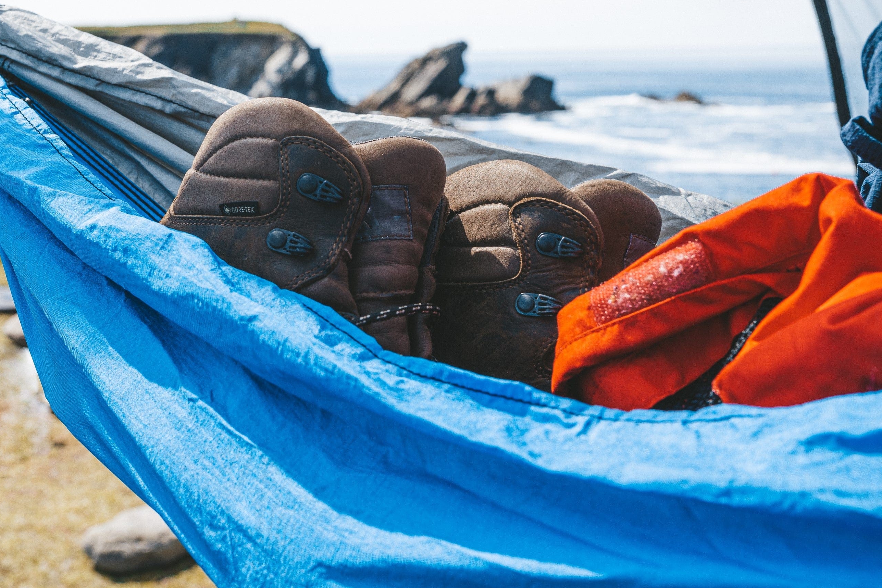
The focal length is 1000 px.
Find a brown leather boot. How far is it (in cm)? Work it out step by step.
Pixel: (511, 269)
Edge pixels: (494, 376), (528, 164)
Apparent size = sqrt((528 - 494)**2 + (376 - 164)**2) = 215 px
True size ~ 14.7 cm
Distance = focal length * true size / apparent size = 1000 * 14.7 / 215 = 68.4 cm
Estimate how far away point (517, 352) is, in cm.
67.7
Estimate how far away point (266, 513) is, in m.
0.646
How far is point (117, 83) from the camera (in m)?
0.724
